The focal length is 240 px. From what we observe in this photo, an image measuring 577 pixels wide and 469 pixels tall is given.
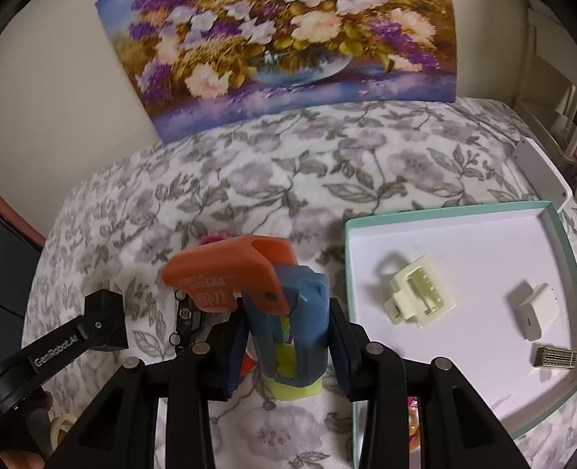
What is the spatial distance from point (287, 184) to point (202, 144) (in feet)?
0.69

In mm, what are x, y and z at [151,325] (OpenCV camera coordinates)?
(-161, 106, 231)

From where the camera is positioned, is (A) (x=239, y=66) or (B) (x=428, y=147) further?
(A) (x=239, y=66)

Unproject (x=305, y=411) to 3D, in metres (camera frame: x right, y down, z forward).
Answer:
(0.015, 0.148, 0.159)

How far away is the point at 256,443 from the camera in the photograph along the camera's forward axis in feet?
0.48

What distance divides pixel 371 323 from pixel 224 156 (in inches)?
12.14

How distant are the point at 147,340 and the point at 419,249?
313mm

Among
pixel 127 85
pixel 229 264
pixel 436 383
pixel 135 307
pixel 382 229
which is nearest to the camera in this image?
pixel 436 383

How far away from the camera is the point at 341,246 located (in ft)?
0.75

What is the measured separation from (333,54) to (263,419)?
475mm

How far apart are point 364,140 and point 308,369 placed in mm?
289

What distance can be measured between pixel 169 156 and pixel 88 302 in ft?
1.09

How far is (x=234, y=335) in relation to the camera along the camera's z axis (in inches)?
3.36

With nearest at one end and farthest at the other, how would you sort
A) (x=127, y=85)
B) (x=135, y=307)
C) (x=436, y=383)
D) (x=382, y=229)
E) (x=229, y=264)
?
(x=436, y=383) → (x=229, y=264) → (x=382, y=229) → (x=135, y=307) → (x=127, y=85)

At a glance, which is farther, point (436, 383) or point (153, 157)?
point (153, 157)

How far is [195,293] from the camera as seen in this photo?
0.10 m

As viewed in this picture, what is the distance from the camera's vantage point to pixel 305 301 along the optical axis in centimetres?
9.1

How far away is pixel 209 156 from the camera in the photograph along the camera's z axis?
0.36 metres

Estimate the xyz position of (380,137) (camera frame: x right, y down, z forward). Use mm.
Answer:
(126, -133, 290)

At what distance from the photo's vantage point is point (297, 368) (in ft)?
0.33

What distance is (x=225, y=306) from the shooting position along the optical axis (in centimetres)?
10.5

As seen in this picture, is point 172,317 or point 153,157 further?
point 153,157

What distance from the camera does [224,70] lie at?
31.9 cm
